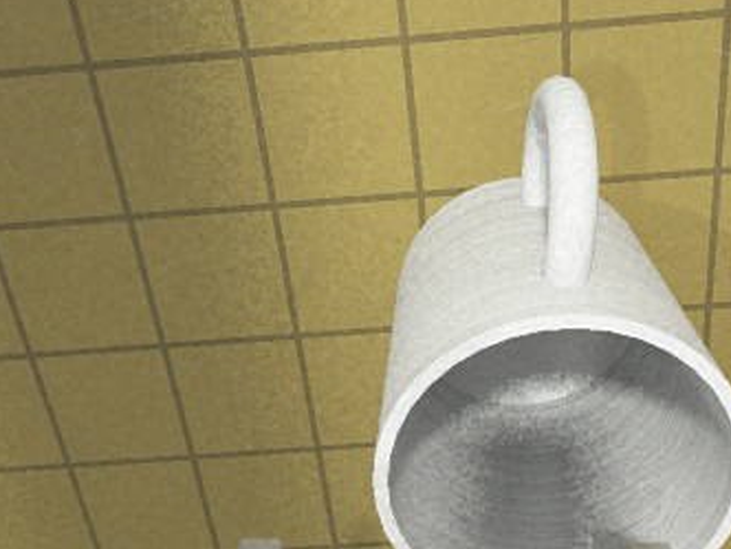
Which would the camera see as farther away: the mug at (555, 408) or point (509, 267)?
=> The mug at (555, 408).
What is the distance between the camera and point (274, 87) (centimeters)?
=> About 22.8 cm.
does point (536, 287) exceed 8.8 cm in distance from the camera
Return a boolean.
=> True
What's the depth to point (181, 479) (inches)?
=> About 11.3 in.
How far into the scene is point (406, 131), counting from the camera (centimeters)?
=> About 22.9 cm.
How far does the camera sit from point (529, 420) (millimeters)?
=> About 247 mm.
